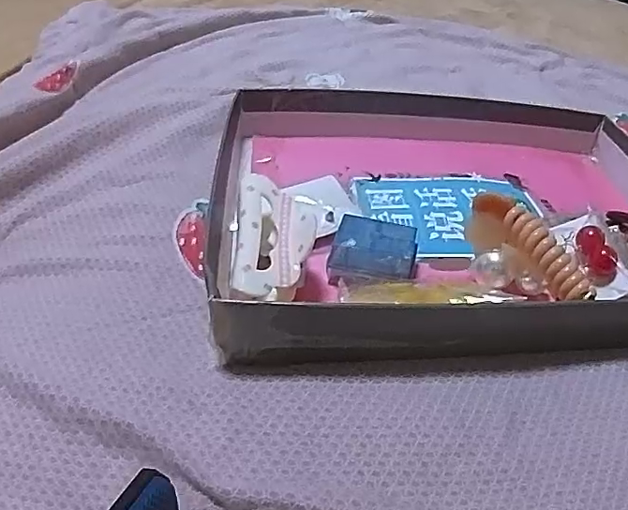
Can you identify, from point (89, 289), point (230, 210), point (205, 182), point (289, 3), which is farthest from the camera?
point (289, 3)

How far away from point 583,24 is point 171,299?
0.870m

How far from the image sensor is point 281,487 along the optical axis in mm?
208

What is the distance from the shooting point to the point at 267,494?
206 mm

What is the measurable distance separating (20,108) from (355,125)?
0.271 metres

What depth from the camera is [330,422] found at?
235mm

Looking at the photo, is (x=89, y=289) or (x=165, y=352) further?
(x=89, y=289)

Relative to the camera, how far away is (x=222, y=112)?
43.6 centimetres

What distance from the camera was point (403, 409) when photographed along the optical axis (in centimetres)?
24.2

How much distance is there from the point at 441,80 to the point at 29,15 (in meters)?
0.667

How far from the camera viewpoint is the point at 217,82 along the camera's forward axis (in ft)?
1.591

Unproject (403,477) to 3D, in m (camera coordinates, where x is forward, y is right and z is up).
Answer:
(0.214, 0.034, -0.088)

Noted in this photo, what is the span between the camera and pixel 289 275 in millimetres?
272

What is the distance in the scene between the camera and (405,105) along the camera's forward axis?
0.428 metres

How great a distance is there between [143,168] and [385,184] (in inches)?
6.41

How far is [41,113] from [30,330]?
23.9 centimetres

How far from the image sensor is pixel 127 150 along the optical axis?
383mm

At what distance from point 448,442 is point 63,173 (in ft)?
0.987

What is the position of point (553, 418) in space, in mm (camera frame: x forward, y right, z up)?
(238, 108, -73)

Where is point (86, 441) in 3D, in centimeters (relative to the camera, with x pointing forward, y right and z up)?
(21.9, -9.7, -7.3)

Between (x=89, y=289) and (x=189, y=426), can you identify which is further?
(x=89, y=289)

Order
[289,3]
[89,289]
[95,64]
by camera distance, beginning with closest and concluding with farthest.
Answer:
1. [89,289]
2. [95,64]
3. [289,3]

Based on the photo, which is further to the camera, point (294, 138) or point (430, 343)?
point (294, 138)
